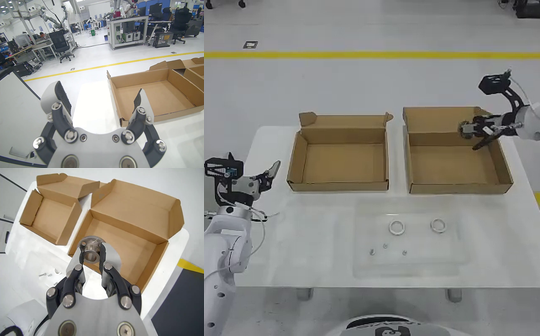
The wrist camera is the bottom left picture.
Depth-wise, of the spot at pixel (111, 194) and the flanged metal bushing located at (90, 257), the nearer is the flanged metal bushing located at (90, 257).
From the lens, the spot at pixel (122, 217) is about 29.0cm away.
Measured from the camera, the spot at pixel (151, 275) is 24.8cm away.
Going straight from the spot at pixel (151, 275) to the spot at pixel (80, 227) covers 32.0cm.
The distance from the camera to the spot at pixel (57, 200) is 42.1cm.
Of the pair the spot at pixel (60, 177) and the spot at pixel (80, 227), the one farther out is the spot at pixel (60, 177).
